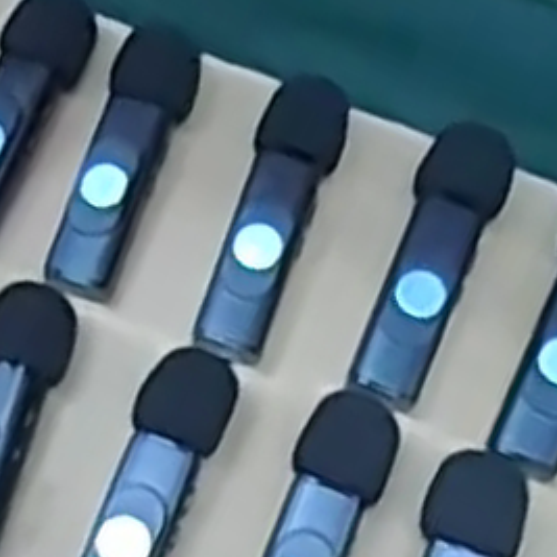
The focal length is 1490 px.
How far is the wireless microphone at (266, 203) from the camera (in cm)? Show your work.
Edges: (320, 77), (227, 356)
True size across the line of sight ≈ 6.4 cm
Size in pixels = sqrt((320 - 227)^2 + (356 - 77)^2) = 294 px
Depth = focal length * true size / size in pixels = 1490 * 6.4 / 294 = 32.4 cm
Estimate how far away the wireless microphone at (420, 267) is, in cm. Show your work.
Edges: (487, 126), (370, 391)
True size across the line of sight ≈ 6.2 cm
Size in pixels = sqrt((487 - 370)^2 + (391 - 126)^2) = 290 px
Depth = focal length * true size / size in pixels = 1490 * 6.2 / 290 = 31.9 cm
